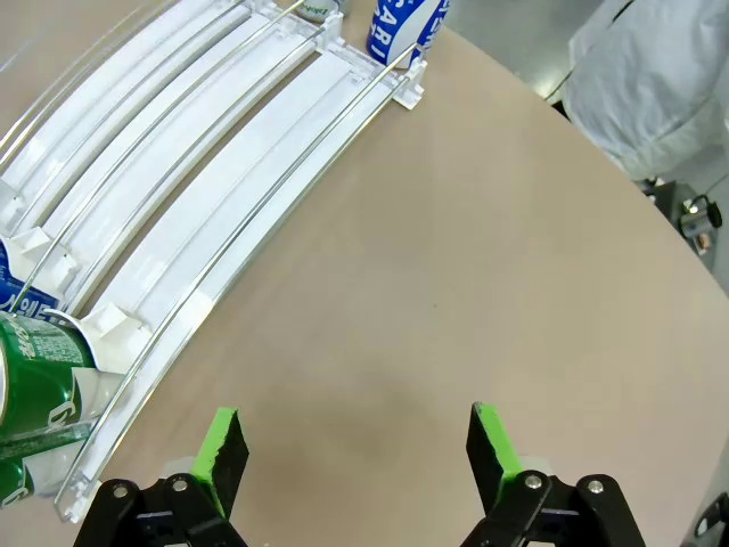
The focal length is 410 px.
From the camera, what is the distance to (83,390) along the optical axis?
0.149 metres

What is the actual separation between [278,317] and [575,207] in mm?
249

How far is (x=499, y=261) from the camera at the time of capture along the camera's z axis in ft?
0.936

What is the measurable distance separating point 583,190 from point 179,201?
316 mm

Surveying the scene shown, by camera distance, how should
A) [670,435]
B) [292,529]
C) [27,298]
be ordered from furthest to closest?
[670,435]
[292,529]
[27,298]

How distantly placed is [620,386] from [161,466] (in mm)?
343

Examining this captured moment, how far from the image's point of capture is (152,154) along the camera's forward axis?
252mm

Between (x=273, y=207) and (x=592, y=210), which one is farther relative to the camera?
(x=592, y=210)

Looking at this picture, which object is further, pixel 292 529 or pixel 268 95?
pixel 268 95

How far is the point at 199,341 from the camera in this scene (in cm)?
23.9

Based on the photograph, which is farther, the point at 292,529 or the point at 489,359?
the point at 489,359

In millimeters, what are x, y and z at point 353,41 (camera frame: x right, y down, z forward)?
(-10, -202, 303)

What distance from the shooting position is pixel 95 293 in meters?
0.230

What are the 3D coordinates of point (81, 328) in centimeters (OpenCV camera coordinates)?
(-13.4, 2.1, 16.2)

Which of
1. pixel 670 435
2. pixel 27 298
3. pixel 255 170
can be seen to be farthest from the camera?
pixel 670 435

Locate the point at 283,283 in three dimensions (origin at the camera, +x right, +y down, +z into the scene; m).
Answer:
(-0.051, -0.001, 0.256)

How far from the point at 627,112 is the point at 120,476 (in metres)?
0.808

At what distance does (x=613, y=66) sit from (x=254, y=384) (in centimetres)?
70.5

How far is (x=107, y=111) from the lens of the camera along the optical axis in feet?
0.824

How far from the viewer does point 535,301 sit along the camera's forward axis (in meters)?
0.285

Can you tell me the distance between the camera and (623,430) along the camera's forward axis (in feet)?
0.916

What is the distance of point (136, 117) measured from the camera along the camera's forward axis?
0.836 feet

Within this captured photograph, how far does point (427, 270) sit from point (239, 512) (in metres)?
0.199
